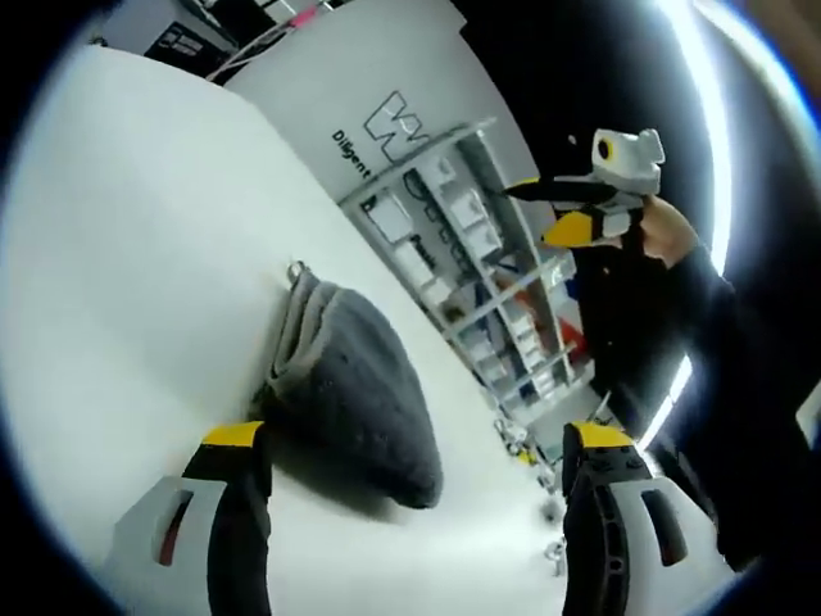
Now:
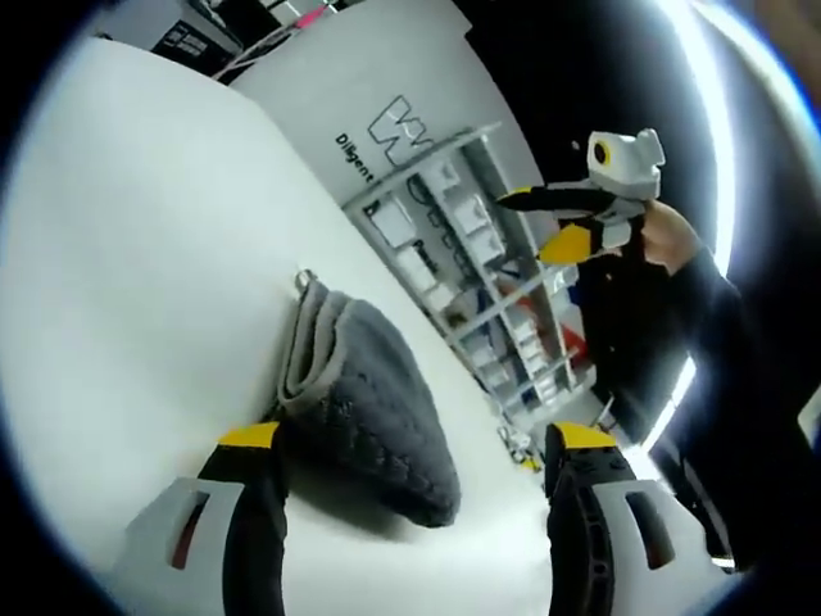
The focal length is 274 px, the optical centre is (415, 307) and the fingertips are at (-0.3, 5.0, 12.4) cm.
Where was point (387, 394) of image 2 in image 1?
[369, 376]
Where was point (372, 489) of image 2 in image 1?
[356, 468]
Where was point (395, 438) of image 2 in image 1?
[376, 417]
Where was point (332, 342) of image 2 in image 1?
[318, 327]
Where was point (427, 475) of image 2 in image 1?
[408, 454]
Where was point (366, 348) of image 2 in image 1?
[352, 334]
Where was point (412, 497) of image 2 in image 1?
[394, 476]
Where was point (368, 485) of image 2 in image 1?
[353, 464]
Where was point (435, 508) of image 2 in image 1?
[419, 489]
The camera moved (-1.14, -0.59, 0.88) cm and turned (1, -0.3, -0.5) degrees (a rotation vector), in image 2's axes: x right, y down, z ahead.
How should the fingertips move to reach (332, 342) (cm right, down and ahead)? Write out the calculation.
Same point in image 1: (318, 327)
Lens distortion: too large to triangulate
Estimated depth ≈ 15.4 cm
Right of the camera = (x - centre x) × depth / focal length = (332 - 415) × 15.4 / 274 = -4.7 cm
Down from the camera = (y - centre y) × depth / focal length = (342 - 307) × 15.4 / 274 = 2.0 cm
From the fingertips = (right, down, depth) - fingertips = (-4.7, 2.0, 15.4) - (-0.3, 5.0, 12.4) = (-4.4, -3.0, 3.0) cm
Is that point where the fingertips would close? no
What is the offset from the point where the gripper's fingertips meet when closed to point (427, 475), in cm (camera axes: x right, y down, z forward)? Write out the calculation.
Same point in image 1: (408, 454)
Lens distortion: too large to triangulate
Estimated depth ≈ 13.8 cm
Right of the camera ≈ 0.7 cm
Down from the camera ≈ 9.8 cm
From the fingertips = (right, down, depth) - fingertips = (0.7, 9.8, 13.8) - (-0.3, 5.0, 12.4) = (1.0, 4.8, 1.4) cm
Is that point where the fingertips would close? no
